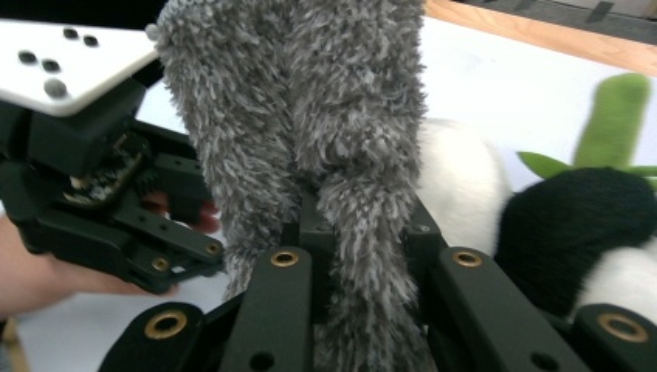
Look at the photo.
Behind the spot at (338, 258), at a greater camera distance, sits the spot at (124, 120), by 6.4 centimeters.
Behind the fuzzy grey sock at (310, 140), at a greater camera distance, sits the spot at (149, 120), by 30.6 centimeters.
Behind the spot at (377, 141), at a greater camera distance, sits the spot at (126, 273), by 6.2 centimeters.
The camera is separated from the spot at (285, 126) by 9.1 centimeters.
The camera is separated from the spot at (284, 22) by 8.5 centimeters.
